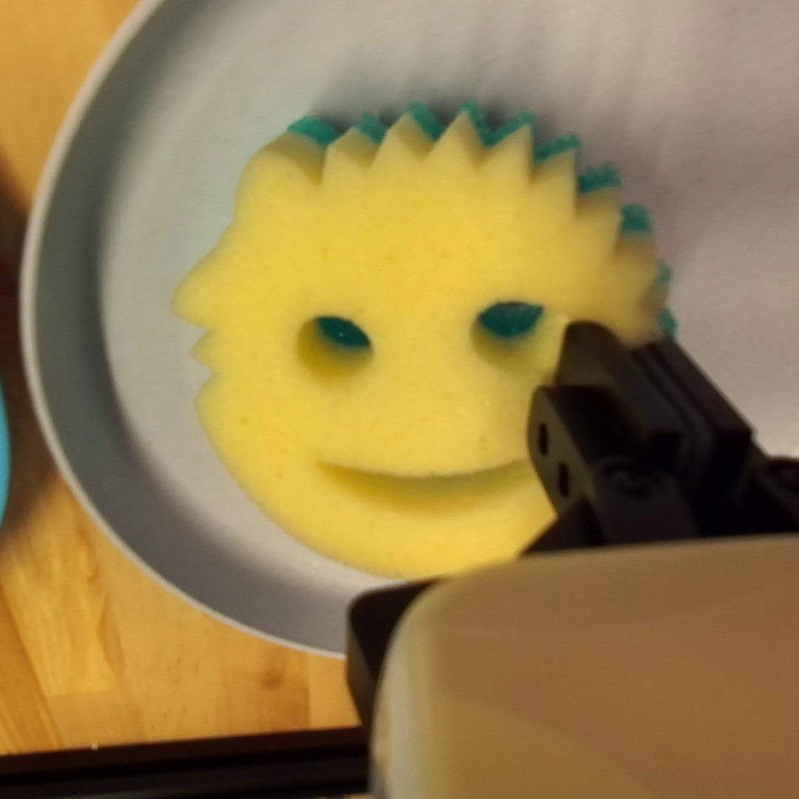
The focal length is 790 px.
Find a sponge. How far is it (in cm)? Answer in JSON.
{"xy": [406, 399], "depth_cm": 16.3}
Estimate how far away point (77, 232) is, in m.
0.181
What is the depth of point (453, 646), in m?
0.071
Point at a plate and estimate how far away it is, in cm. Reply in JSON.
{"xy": [774, 179], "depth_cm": 19.7}
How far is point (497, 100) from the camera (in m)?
0.180
